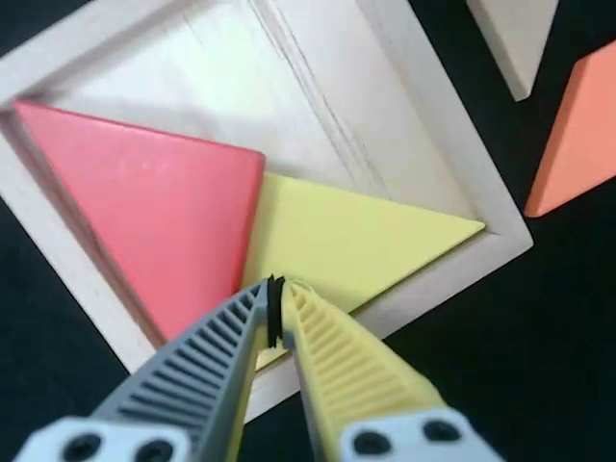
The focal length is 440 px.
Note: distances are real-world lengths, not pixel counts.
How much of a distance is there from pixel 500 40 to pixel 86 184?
0.124 metres

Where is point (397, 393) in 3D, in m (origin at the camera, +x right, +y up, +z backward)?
(0.019, -0.032, -0.084)

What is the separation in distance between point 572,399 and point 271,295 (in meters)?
0.109

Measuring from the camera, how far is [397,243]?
133 mm

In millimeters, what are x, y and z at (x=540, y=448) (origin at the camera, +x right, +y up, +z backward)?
(82, -75, -147)

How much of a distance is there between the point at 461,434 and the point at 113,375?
0.107 metres

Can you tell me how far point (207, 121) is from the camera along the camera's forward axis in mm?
129

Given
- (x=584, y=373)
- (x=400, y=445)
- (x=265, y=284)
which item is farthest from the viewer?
(x=584, y=373)

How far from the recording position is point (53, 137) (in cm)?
12.2

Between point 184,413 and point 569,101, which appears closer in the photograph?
point 184,413

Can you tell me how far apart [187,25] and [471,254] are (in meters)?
0.107

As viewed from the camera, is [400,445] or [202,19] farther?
[202,19]

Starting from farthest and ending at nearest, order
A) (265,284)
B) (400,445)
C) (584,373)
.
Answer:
1. (584,373)
2. (265,284)
3. (400,445)

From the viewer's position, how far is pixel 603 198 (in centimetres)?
13.9

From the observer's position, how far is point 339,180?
13.3 centimetres

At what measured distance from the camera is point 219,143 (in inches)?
4.86

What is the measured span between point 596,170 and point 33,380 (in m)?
0.182

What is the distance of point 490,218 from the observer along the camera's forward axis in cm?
13.2

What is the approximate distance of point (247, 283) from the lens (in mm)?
133

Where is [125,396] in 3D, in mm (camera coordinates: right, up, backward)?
(-32, -32, -82)

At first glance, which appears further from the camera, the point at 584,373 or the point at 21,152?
the point at 584,373

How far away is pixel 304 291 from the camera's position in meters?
0.121
